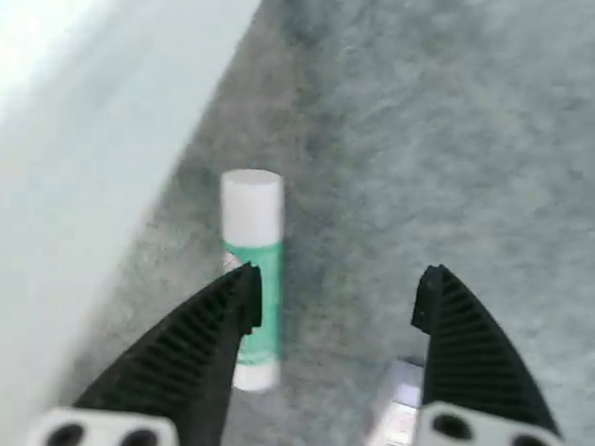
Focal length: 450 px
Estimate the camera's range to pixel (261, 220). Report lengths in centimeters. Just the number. 14.8
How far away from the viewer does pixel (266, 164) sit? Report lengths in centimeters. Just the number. 15.3
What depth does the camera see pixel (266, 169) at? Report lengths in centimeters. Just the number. 15.3
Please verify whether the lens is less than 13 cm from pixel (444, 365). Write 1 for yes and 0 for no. 1
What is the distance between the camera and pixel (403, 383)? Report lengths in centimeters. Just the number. 18.0
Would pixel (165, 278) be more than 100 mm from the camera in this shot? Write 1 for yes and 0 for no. 1
